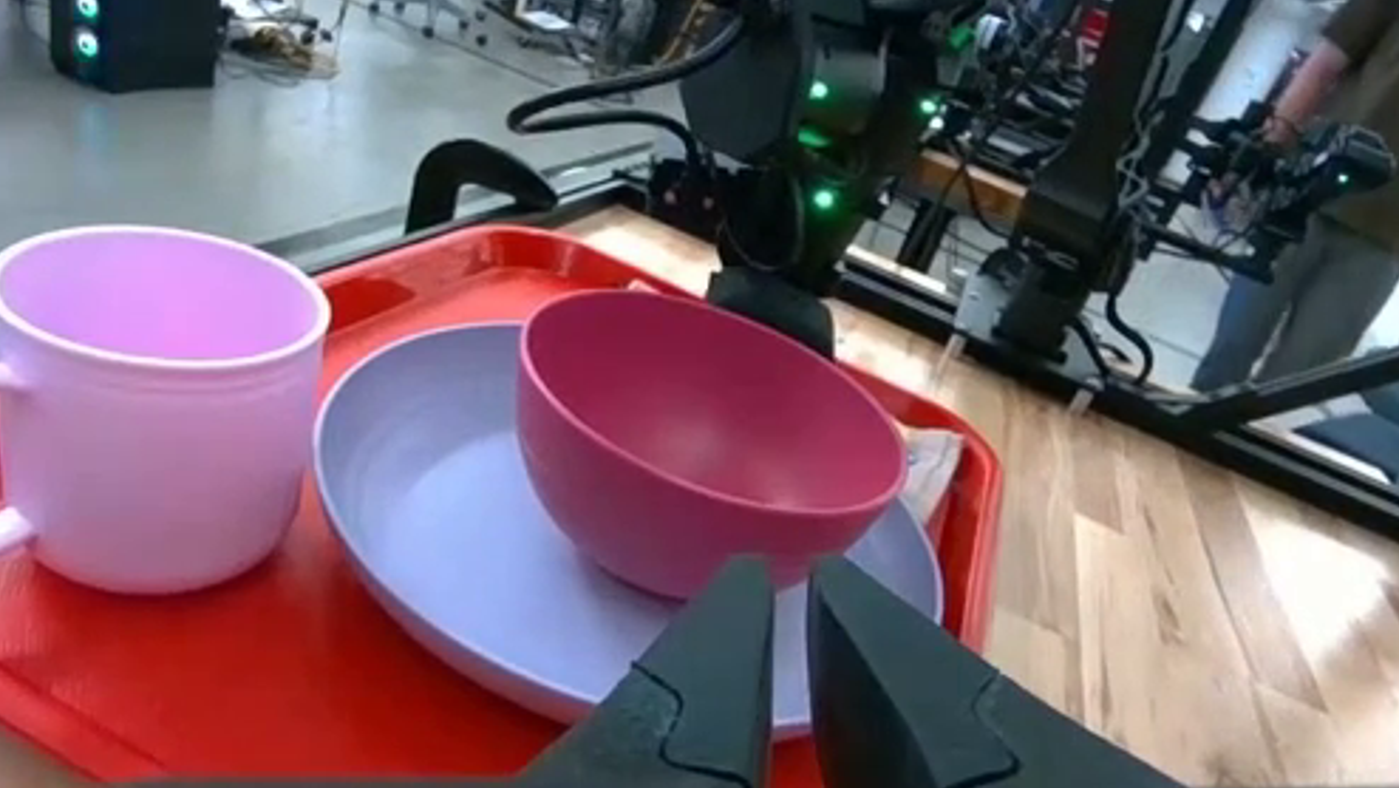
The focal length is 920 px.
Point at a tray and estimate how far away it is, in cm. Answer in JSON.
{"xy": [259, 678], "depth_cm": 27.7}
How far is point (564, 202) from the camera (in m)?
0.695
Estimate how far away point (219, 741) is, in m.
0.255
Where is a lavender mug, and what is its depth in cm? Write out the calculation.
Location: (157, 324)
Edges: (58, 571), (107, 226)
Size in the image = √((107 − 58)² + (571 − 226)²) = 348 px
True size ≈ 10.7 cm
Distance = focal length × true size ÷ size in the image = 920 × 10.7 ÷ 348 = 28.3 cm
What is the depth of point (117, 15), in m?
2.877
